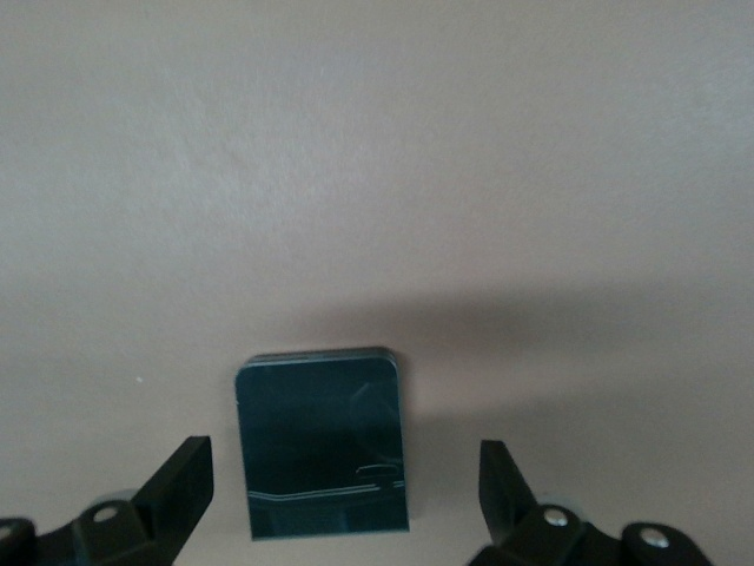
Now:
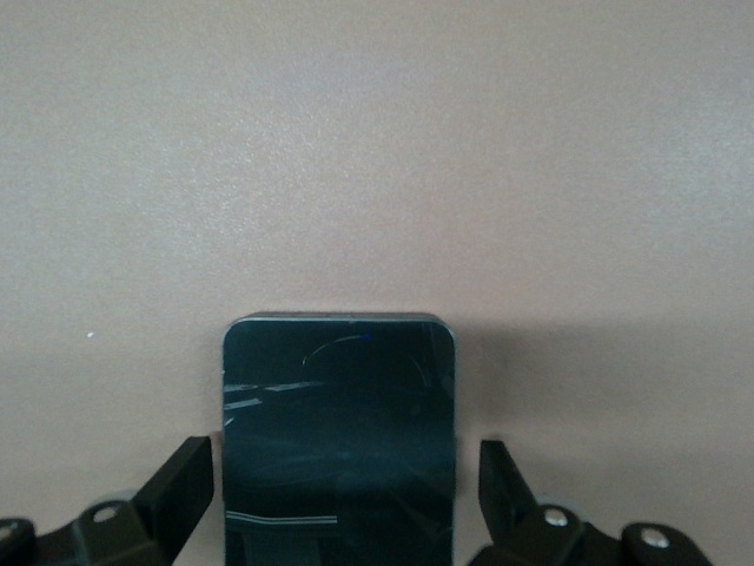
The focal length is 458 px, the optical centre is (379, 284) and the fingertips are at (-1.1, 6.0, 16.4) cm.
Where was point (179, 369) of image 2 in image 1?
[205, 399]
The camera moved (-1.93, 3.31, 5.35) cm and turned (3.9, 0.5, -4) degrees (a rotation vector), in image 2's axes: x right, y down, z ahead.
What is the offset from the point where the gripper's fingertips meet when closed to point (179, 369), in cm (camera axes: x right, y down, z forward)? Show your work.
In image 1: (205, 399)
Lens distortion: small
With the camera's turn undone = (205, 399) rotated by (-3.9, -0.5, 4) degrees = (188, 420)
Parallax in y = 420 - 369 = 51 px
Pixels from centre = 420 - 284 = 136 px
Depth = (focal length × move down - pixels from centre × move ahead) / parallax = (458 × 3.31 - 136 × 5.35) / 51 = (1515.98 - 727.6) / 51 = 788.38 / 51 = 15.5 cm
Right of the camera = (x - centre x) × depth / focal length = (179 - 379) × 15.5 / 458 = -6.8 cm
Down from the camera = (y - centre y) × depth / focal length = (369 - 284) × 15.5 / 458 = 2.9 cm
Offset = (right, down, depth) - fingertips = (-6.8, 2.9, 15.5) - (-1.1, 6.0, 16.4) = (-5.7, -3.1, -0.9) cm
Between the fingers? no
